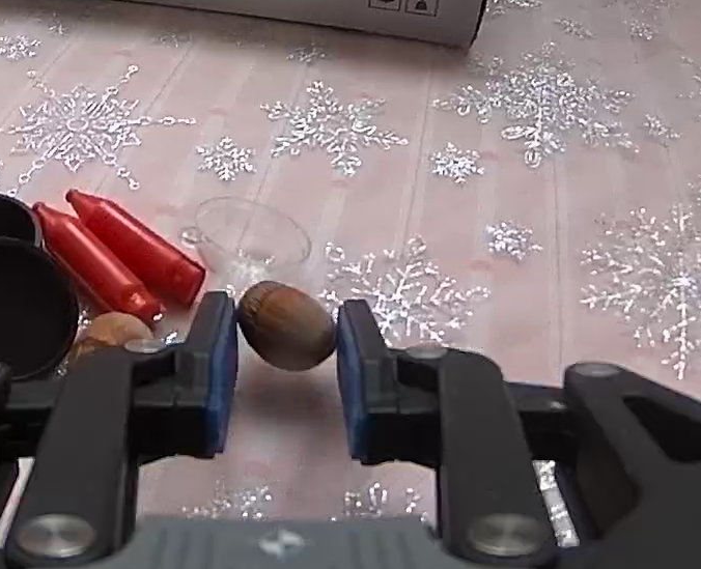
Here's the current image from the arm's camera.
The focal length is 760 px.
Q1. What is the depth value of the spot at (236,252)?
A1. 20.4 centimetres

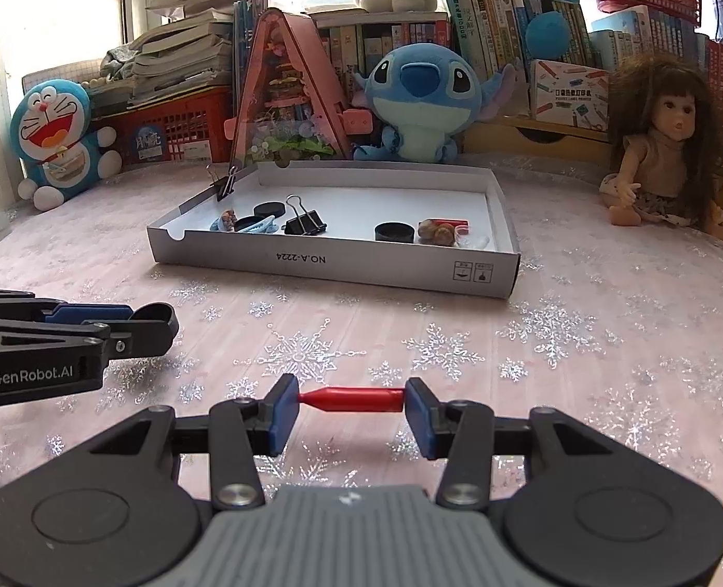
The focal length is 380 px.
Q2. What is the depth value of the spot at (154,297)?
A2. 27.1 centimetres

